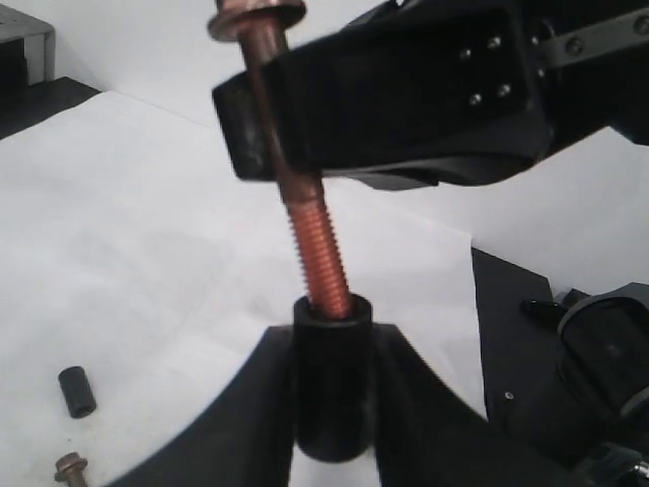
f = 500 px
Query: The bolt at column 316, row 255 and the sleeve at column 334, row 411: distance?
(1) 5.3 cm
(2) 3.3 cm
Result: (2) 3.3 cm
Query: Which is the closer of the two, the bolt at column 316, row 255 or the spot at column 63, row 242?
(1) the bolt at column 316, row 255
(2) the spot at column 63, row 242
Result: (1) the bolt at column 316, row 255
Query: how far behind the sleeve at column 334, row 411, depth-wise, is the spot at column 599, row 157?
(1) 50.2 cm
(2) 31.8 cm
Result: (1) 50.2 cm
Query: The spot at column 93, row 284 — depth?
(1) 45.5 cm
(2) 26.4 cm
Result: (1) 45.5 cm
